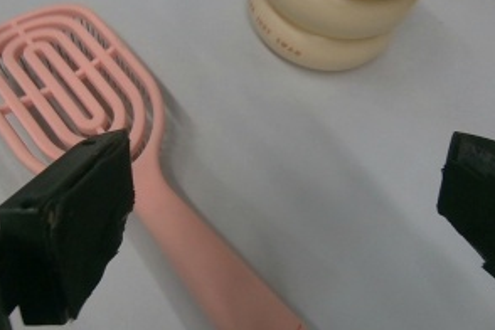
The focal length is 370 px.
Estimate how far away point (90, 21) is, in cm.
20.3
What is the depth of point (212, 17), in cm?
25.7
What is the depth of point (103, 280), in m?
0.175
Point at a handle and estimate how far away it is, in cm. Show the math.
Pixel: (243, 307)
Endpoints: (184, 282), (226, 242)
Span in pixels = √((226 - 184)² + (282 - 242)²) = 58 px
Actual span ≈ 2.4 cm
Distance = focal length × actual span / span in pixels = 370 × 2.4 / 58 = 15.3 cm
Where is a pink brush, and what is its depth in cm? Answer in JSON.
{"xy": [61, 86], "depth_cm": 18.4}
